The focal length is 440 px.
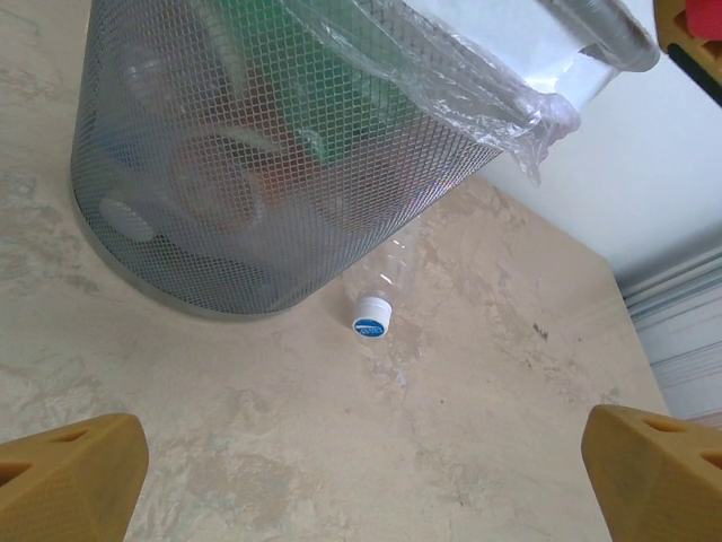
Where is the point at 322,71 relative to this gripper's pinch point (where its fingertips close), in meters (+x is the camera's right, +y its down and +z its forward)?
(-0.013, -0.103, 0.060)

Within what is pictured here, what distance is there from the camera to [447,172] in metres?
0.201

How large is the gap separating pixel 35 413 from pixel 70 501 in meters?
0.204

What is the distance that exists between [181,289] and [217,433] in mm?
95

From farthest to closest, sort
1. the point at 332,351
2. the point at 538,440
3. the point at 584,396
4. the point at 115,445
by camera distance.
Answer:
the point at 584,396, the point at 538,440, the point at 332,351, the point at 115,445

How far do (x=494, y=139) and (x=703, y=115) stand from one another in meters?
0.690

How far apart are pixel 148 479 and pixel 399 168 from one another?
0.718 ft

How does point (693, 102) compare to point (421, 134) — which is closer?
point (421, 134)

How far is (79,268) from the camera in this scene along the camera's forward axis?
0.280m

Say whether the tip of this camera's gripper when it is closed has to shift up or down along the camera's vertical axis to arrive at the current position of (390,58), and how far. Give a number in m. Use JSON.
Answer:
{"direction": "up", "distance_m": 0.102}

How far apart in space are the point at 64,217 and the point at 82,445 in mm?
267

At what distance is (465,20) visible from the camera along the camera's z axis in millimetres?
132

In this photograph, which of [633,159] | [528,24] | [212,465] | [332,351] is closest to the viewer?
[528,24]

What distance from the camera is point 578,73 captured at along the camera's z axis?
0.507ft

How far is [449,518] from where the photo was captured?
35.3cm

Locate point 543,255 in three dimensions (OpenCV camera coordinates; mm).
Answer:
(305, -20, 717)

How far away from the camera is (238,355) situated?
316mm

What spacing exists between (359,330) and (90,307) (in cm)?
19.4

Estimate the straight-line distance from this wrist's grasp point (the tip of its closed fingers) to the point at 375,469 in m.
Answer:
0.270

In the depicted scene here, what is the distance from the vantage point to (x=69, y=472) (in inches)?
2.83

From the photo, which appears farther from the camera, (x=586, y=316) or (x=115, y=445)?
(x=586, y=316)

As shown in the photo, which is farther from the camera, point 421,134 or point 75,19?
point 75,19

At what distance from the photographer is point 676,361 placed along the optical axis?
0.785m

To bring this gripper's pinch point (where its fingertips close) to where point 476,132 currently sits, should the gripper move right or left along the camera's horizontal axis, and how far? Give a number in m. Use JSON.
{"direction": "right", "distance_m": 0.041}

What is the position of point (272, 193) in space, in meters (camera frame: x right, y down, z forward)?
(-0.040, -0.035, 0.208)

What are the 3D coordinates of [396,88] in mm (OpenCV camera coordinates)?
(14, -61, 150)

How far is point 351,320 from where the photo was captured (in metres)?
0.397
